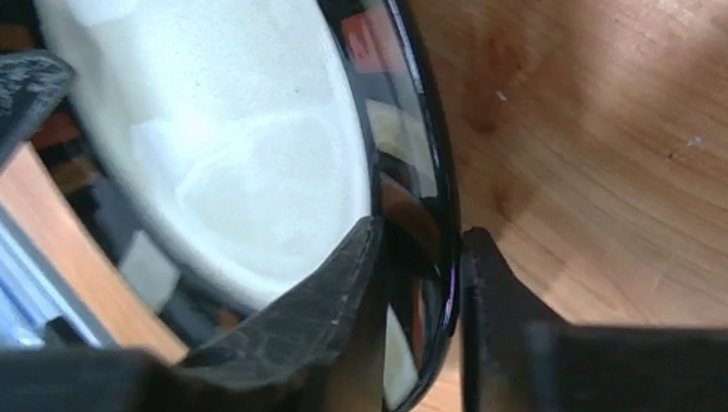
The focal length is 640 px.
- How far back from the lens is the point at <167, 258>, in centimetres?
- The depth is 26.3 centimetres.
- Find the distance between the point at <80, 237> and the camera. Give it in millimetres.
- It's 353 millimetres away.
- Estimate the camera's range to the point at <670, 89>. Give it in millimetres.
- Approximately 117 millimetres.
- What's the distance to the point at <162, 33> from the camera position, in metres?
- Roughly 0.201 metres from the viewpoint.
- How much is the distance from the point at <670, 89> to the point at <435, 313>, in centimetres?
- Roughly 7.2 centimetres in a straight line.
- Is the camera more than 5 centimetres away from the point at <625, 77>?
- Yes
